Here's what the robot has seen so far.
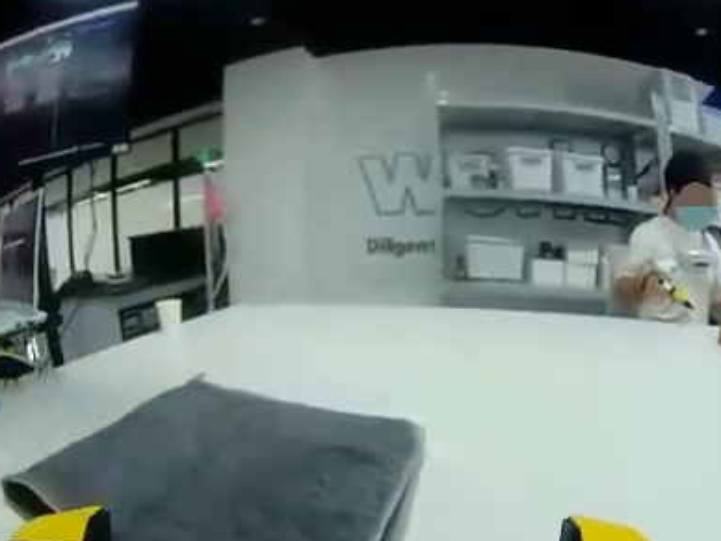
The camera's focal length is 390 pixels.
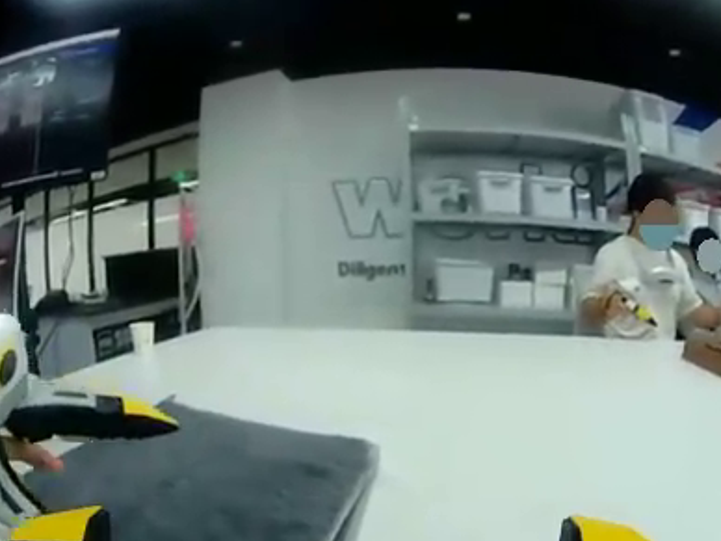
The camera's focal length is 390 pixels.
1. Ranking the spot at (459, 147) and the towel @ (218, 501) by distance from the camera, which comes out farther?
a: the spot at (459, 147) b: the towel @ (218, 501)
a
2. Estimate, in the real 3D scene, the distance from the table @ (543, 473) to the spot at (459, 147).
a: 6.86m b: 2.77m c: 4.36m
b
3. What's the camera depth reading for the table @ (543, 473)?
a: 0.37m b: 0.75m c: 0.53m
a
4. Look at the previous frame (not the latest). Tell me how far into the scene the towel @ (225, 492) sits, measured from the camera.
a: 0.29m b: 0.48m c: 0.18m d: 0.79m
a
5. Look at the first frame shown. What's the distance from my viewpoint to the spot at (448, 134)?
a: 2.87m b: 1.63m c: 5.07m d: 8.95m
a
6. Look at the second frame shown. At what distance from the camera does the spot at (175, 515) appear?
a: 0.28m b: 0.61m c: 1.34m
a
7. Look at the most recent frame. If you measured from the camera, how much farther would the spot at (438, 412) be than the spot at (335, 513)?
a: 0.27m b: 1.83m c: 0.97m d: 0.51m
a
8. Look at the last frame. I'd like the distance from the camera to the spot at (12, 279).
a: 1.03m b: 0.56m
b
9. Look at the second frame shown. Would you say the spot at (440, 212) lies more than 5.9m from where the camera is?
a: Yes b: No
b
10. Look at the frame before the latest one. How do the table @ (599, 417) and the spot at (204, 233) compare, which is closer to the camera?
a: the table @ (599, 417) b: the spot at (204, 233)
a
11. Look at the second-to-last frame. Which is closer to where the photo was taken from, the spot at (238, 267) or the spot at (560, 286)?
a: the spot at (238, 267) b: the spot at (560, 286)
b
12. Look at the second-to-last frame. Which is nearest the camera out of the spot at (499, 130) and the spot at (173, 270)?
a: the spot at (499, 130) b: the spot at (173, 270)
a
